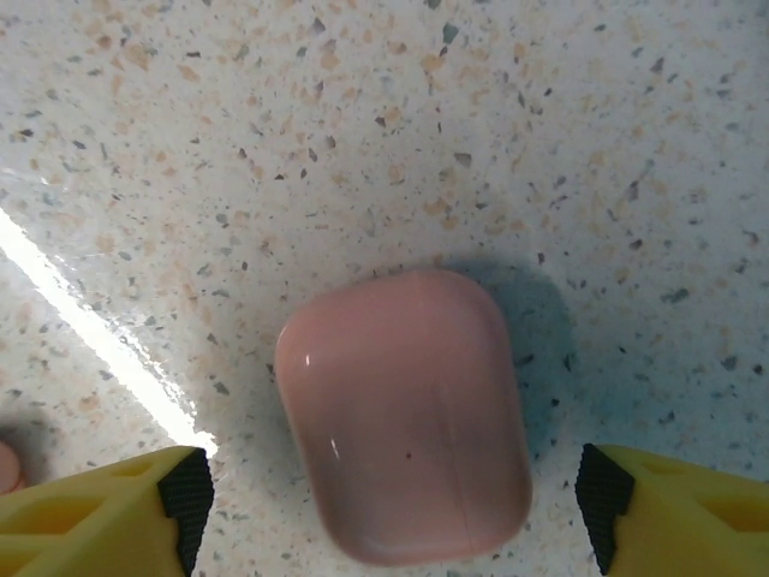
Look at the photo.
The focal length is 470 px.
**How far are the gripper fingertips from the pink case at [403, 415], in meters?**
0.016 meters from the fingertips.

